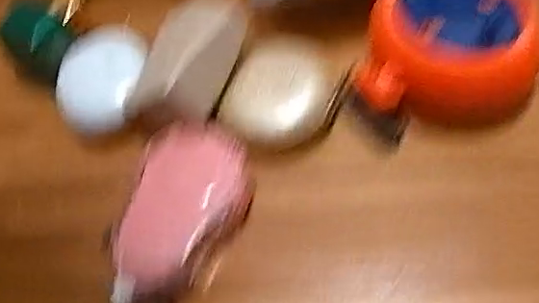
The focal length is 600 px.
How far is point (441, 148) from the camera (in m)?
0.240
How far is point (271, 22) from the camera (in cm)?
28.2
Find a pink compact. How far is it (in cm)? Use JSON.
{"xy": [192, 191], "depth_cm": 22.6}
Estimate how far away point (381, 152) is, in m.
0.243
